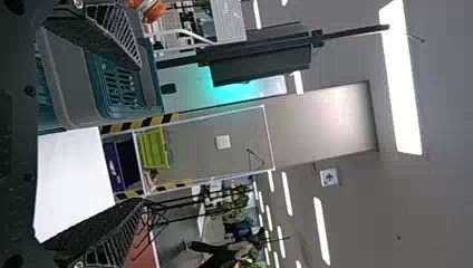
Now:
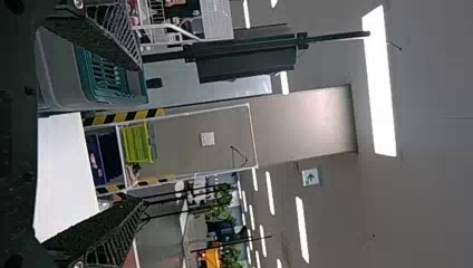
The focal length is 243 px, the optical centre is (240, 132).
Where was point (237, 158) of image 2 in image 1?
[253, 160]
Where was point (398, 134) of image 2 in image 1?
[423, 131]
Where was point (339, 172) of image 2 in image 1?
[359, 172]
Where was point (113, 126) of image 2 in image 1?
[129, 133]
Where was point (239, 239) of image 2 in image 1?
[257, 240]
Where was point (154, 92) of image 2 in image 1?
[168, 97]
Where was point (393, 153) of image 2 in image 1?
[418, 151]
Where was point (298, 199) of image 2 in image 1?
[316, 199]
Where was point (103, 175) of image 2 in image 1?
[121, 182]
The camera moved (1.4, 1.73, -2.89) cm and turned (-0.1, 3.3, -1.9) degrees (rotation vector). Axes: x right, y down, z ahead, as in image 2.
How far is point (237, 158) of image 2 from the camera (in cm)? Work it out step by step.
Match in image 1: (253, 160)
Lens distortion: small
Without the rotation = (253, 160) rotated by (0.1, -3.3, 1.9) degrees = (238, 160)
Shift in y = 160 - 158 = 2 px, too small to triangulate
Estimated depth ≈ 241.7 cm
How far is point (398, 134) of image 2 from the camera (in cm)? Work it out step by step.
Match in image 1: (423, 131)
Lens distortion: small
Without the rotation = (423, 131) rotated by (0.1, -3.3, 1.9) degrees = (402, 136)
Shift in x = 402 - 398 = 4 px, too small to triangulate
Estimated depth ≈ 199.8 cm
